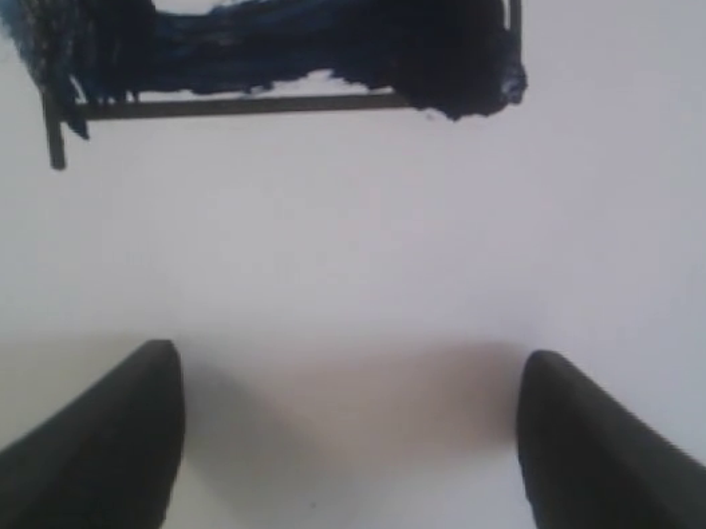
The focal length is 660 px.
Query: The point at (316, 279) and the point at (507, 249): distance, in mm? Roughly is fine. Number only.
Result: 36
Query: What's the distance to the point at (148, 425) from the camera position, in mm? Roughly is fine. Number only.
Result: 102
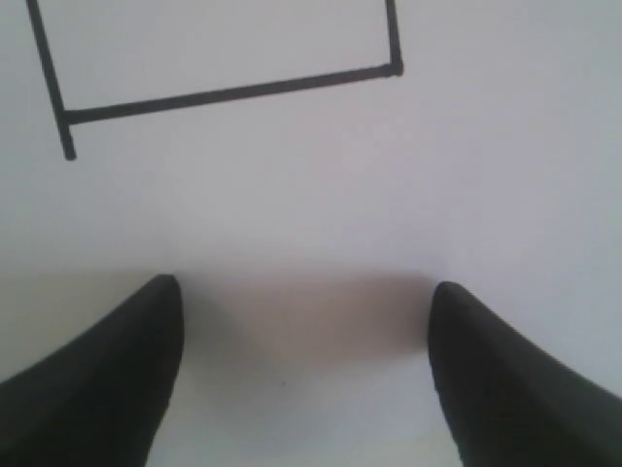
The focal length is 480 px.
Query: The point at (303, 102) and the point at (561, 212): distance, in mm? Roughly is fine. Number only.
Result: 72
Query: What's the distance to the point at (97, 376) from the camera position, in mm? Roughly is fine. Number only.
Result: 76
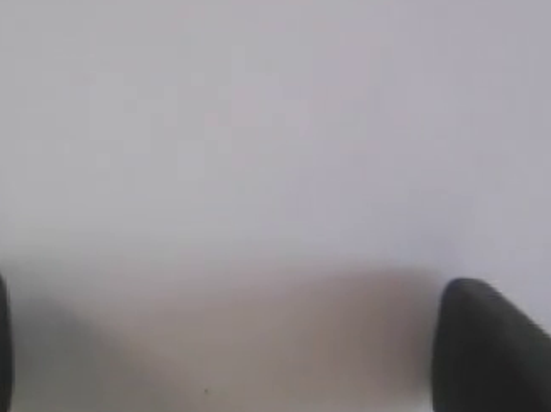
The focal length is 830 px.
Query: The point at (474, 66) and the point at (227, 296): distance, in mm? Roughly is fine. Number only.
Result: 50
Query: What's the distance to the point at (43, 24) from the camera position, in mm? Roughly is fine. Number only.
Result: 117
